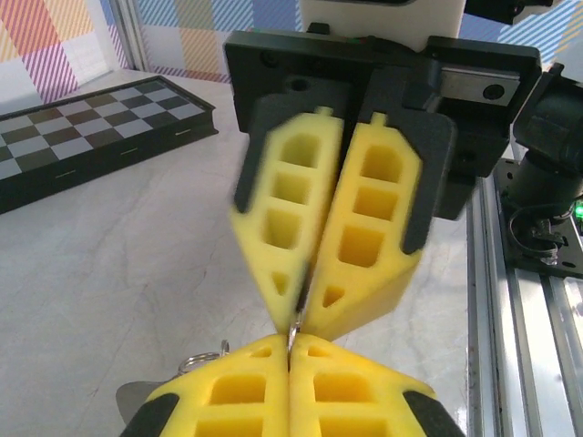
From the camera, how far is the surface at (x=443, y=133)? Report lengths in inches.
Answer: 3.9 inches.
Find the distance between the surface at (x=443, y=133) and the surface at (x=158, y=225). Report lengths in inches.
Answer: ~13.7 inches
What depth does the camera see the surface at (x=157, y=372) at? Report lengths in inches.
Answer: Depth: 10.5 inches.
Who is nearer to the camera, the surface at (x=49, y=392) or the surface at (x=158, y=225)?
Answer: The surface at (x=49, y=392).
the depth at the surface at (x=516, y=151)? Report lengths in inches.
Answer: The surface at (x=516, y=151) sits about 18.5 inches away.
